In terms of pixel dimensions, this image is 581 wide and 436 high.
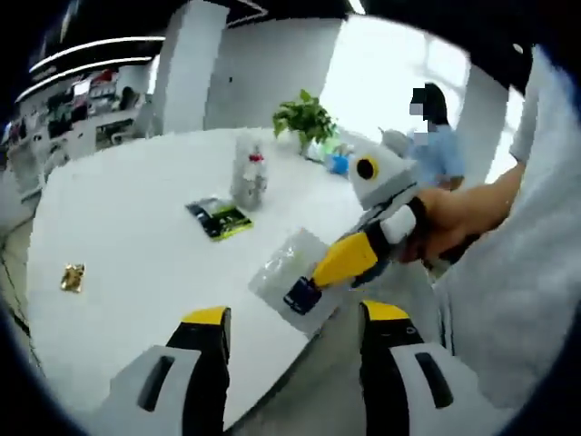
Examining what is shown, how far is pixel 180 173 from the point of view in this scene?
546mm

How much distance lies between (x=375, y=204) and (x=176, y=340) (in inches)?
8.72

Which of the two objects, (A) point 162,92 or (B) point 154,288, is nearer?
(B) point 154,288

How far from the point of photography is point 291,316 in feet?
0.40

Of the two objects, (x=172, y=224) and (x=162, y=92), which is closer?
(x=172, y=224)

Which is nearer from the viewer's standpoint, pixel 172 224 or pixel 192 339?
pixel 192 339

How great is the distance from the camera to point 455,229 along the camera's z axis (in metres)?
0.17

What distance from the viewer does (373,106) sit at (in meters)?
1.90

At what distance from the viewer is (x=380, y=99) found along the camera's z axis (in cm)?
181.6

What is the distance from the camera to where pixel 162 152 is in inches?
26.06

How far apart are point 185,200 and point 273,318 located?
366 mm

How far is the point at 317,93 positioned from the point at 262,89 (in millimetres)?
892

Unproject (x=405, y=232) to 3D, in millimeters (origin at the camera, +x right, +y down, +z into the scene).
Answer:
(89, 12, 135)

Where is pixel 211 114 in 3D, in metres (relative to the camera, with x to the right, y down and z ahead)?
(-1.581, -1.966, 3.053)

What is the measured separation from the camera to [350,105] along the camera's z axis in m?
2.02

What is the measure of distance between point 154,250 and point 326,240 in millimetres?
390

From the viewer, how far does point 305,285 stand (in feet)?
0.41

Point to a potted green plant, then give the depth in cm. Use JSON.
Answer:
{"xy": [307, 118], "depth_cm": 97.9}

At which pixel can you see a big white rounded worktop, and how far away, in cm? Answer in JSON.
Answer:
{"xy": [136, 227], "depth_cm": 31.5}
